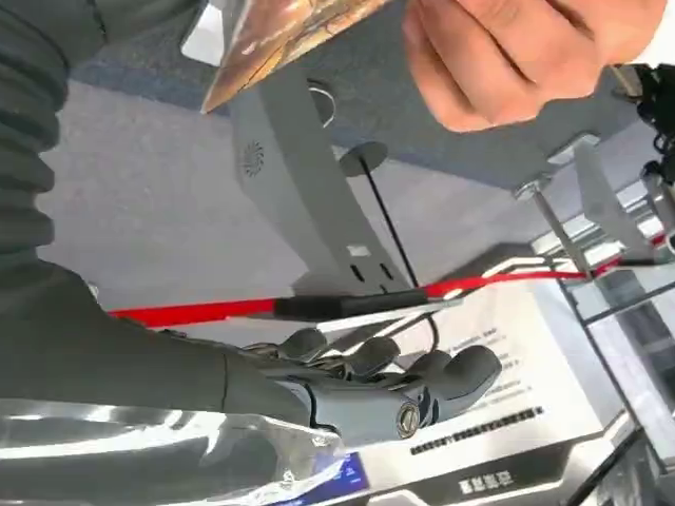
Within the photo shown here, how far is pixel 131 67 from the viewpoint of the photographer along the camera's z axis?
131.3cm

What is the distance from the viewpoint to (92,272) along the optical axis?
6.926 ft

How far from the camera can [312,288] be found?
91.9cm

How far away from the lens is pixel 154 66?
1.335 meters

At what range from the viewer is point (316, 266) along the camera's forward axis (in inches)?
35.95

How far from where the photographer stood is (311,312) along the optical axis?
2.666 ft
